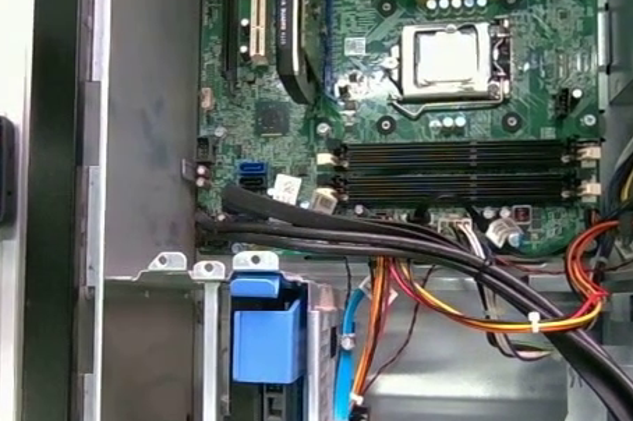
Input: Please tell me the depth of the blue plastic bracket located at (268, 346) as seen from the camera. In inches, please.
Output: 7.9
